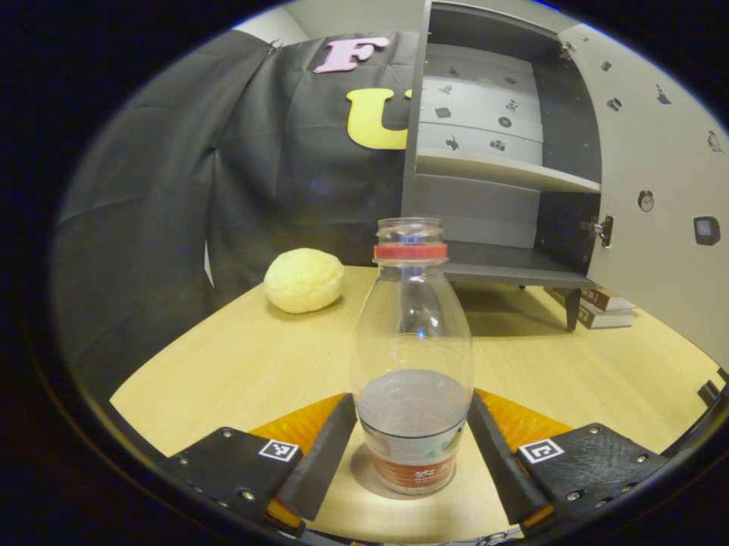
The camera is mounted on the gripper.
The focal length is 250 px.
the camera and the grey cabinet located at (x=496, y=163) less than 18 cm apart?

No.

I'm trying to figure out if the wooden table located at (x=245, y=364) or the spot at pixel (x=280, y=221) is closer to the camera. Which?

The wooden table located at (x=245, y=364).

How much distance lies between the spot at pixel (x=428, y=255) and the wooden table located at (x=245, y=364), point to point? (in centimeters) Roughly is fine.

About 34 cm.

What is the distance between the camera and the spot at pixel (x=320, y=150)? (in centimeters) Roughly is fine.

About 69 cm.

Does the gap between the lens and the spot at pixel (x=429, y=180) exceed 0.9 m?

No.

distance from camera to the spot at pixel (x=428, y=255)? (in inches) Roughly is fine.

About 4 in.

